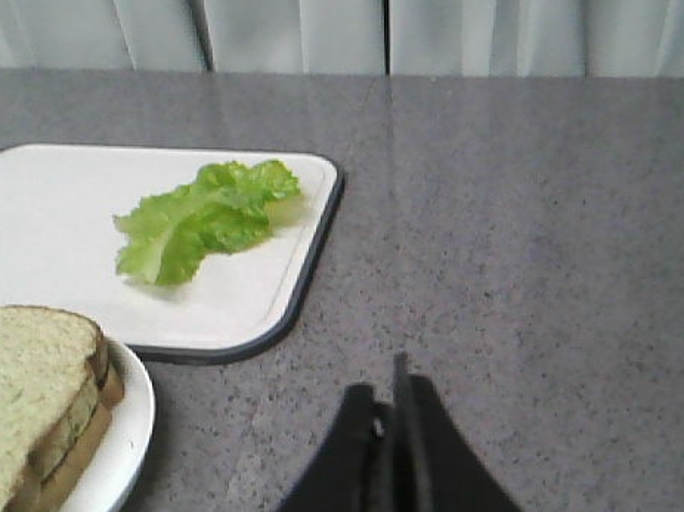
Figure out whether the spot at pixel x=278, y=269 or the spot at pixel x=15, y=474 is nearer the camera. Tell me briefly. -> The spot at pixel x=15, y=474 is nearer.
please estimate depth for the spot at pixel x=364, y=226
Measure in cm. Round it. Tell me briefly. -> Maybe 54 centimeters.
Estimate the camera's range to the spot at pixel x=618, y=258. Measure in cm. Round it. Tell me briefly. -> Somewhere near 48 centimeters.
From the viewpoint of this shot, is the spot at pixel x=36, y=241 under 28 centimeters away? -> no
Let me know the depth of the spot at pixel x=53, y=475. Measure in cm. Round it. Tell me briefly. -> That's 35 centimeters.
